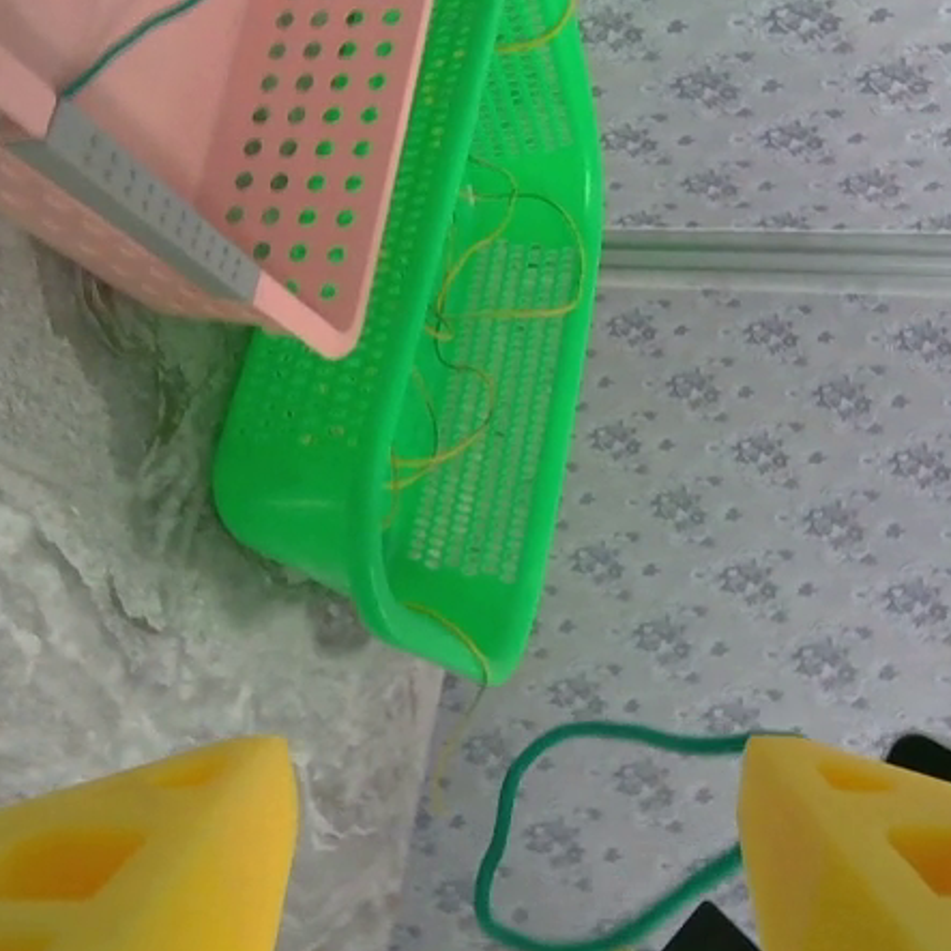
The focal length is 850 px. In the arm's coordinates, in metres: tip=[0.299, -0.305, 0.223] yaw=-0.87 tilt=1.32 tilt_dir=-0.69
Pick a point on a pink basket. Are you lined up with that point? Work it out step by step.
Pink basket: at (262, 104)
Going straight down, the gripper lands: left of the picture
Offset right in the picture ~ 0.246 m
Offset up in the picture ~ 0.110 m
Picture right, in the arm's axes = (cos(yaw), sin(yaw)) = (cos(-0.87), sin(-0.87)) = (0.645, -0.764)
Picture up, in the arm's axes = (-sin(yaw), cos(yaw)) = (0.764, 0.645)
Move = offset right * picture right + offset up * picture up = 0.246 * (0.645, -0.764) + 0.110 * (0.764, 0.645) = (0.243, -0.117) m
Target = tip + move = (0.299, -0.305) + (0.243, -0.117) = (0.542, -0.422) m
Distance to move = sqrt(0.243**2 + (-0.117)**2) = 0.270 m
Lined up (within 0.02 m)? 0.270 >= 0.02, so no
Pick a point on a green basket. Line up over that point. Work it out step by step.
Green basket: at (439, 548)
Going straight down, the gripper lands: left of the picture
Offset right in the picture ~ 0.397 m
Offset up in the picture ~ -0.135 m
Picture right, in the arm's axes = (cos(yaw), sin(yaw)) = (cos(-0.87), sin(-0.87)) = (0.645, -0.764)
Picture up, in the arm's axes = (-sin(yaw), cos(yaw)) = (0.764, 0.645)
Move = offset right * picture right + offset up * picture up = 0.397 * (0.645, -0.764) + (-0.135) * (0.764, 0.645) = (0.153, -0.390) m
Target = tip + move = (0.299, -0.305) + (0.153, -0.390) = (0.452, -0.695) m
Distance to move = sqrt(0.153**2 + (-0.390)**2) = 0.419 m
Lined up already (within 0.02 m)? 0.419 >= 0.02, so no
